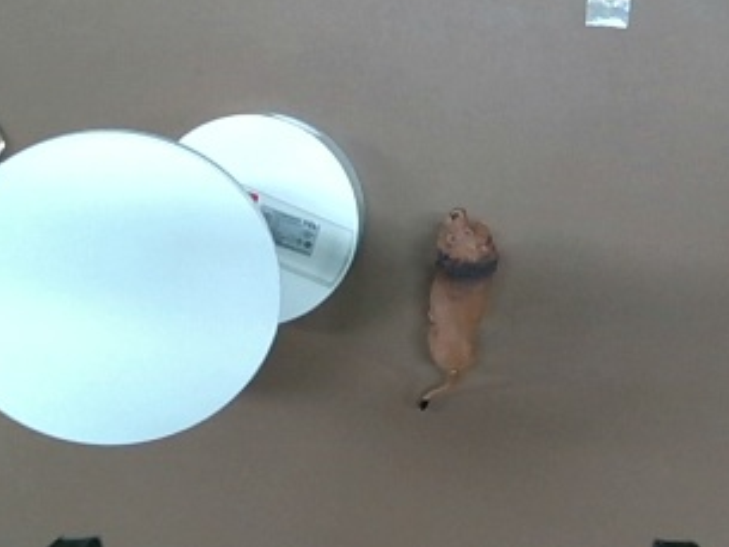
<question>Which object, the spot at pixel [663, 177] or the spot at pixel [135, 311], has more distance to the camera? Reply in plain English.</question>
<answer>Between the spot at pixel [663, 177] and the spot at pixel [135, 311], the one lying at greater depth is the spot at pixel [663, 177].</answer>
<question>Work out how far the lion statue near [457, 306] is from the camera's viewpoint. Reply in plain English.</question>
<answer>From the viewpoint of this photo, the lion statue near [457, 306] is 530mm away.</answer>
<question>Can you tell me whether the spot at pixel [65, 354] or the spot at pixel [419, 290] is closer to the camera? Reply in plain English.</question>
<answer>In the comparison between the spot at pixel [65, 354] and the spot at pixel [419, 290], the closer to the camera is the spot at pixel [65, 354].</answer>
